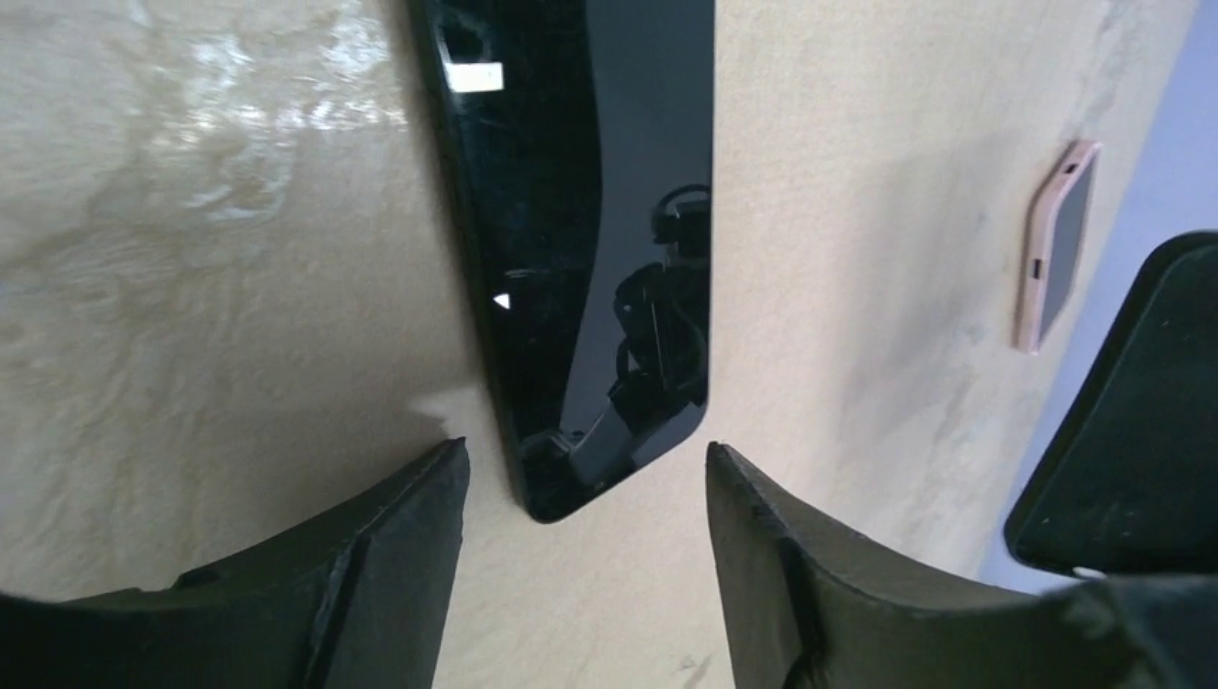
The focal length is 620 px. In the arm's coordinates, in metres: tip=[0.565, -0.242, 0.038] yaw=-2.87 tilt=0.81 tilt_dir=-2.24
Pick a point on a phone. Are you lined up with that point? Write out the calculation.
Phone: at (1063, 200)
Going straight down, the gripper lands at: (549, 426)
Offset right in the picture ~ 0.375 m
Offset up in the picture ~ 0.021 m
Picture right, in the arm's axes = (cos(yaw), sin(yaw)) = (cos(-2.87), sin(-2.87)) = (-0.963, -0.268)
Picture up, in the arm's axes = (-sin(yaw), cos(yaw)) = (0.268, -0.963)
Move = offset right * picture right + offset up * picture up = 0.375 * (-0.963, -0.268) + 0.021 * (0.268, -0.963) = (-0.355, -0.121) m
Target = tip + move = (0.565, -0.242) + (-0.355, -0.121) = (0.210, -0.363) m
Length of the move = sqrt((-0.355)**2 + (-0.121)**2) = 0.375 m
Lined up (within 0.02 m)? 0.375 >= 0.02, so no
